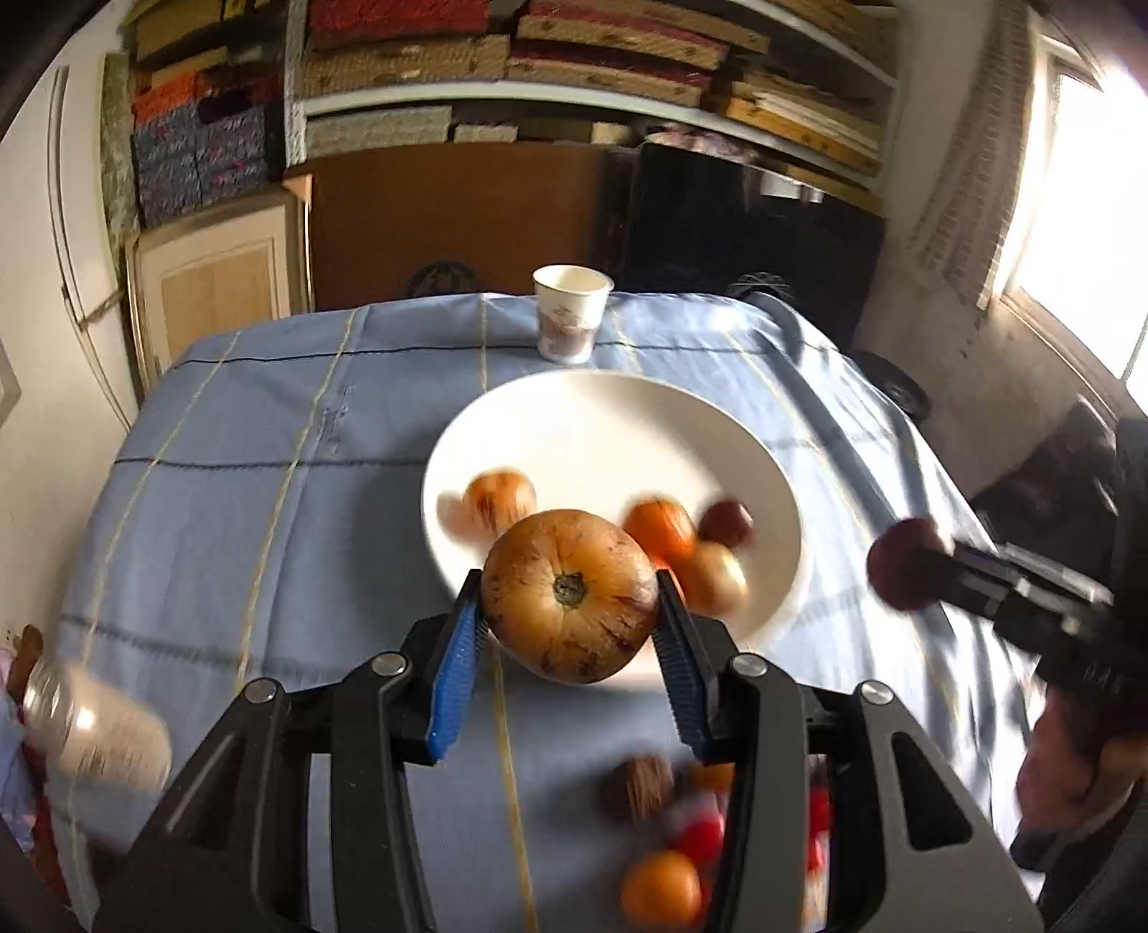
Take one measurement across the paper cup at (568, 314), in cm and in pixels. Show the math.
Real size ≈ 6.4 cm
Opposite edges: (537, 314), (603, 314)
Size in pixels = 603 - 537 = 66 px
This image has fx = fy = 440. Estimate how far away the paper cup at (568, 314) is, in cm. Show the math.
Depth = focal length × real size / size in pixels = 440 × 6.4 / 66 = 42.7 cm
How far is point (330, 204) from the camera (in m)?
0.888
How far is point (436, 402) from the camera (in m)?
0.374
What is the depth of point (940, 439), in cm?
113.4
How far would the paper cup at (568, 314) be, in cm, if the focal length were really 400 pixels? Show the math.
Depth = focal length × real size / size in pixels = 400 × 6.4 / 66 = 38.8 cm
